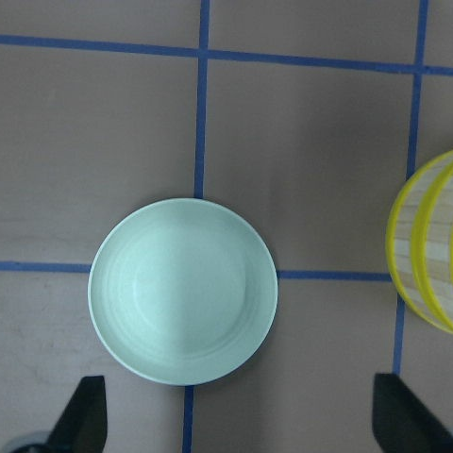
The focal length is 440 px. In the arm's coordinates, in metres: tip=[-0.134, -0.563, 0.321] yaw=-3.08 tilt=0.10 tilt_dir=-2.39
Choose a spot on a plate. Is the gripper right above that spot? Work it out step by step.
Plate: pixel (184, 280)
Where the gripper would land: (191, 268)
Gap right in the image ~ -0.008 m
Gap up in the image ~ -0.015 m
Image right, in the arm's axes = (cos(yaw), sin(yaw)) = (cos(-3.08), sin(-3.08)) = (-0.998, -0.062)
Image up, in the arm's axes = (-sin(yaw), cos(yaw)) = (0.062, -0.998)
Move = gap right * image right + gap up * image up = -0.008 * (-0.998, -0.062) + (-0.015) * (0.062, -0.998) = (0.007, 0.015) m
Goal = tip + move = (-0.134, -0.563) + (0.007, 0.015) = (-0.127, -0.548) m
Length of the move = sqrt(0.007**2 + 0.015**2) = 0.017 m
Lined up (within 0.02 m)? 0.017 < 0.02, so yes
